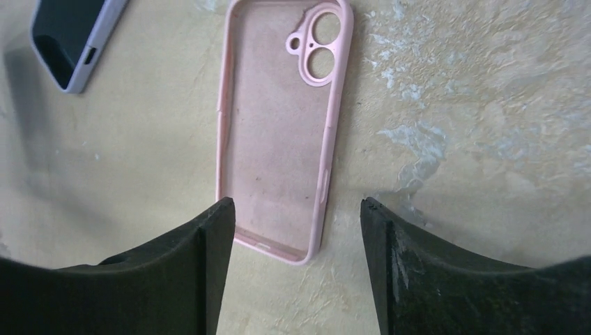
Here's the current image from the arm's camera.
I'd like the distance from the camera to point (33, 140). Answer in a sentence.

From where the picture was taken, point (33, 140) is about 32.9 centimeters away.

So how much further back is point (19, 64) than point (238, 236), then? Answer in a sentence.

The depth gap between point (238, 236) and the farther point (19, 64) is 10.4 centimeters.

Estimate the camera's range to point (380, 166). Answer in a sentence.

The distance from the camera to point (380, 166) comes out to 16.0 centimeters.

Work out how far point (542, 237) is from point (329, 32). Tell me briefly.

The distance separating point (542, 237) and point (329, 32) is roughly 14.0 centimeters.

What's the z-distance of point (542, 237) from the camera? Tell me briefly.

Point (542, 237) sits 13.2 centimeters from the camera.

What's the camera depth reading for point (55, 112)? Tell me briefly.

The distance from the camera to point (55, 112) is 29.9 centimeters.

